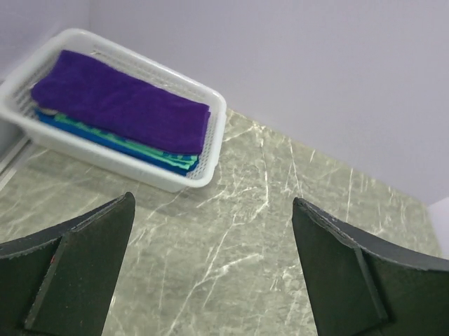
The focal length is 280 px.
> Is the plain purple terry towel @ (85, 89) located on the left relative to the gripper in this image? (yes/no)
Yes
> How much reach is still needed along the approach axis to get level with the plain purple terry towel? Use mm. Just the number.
322
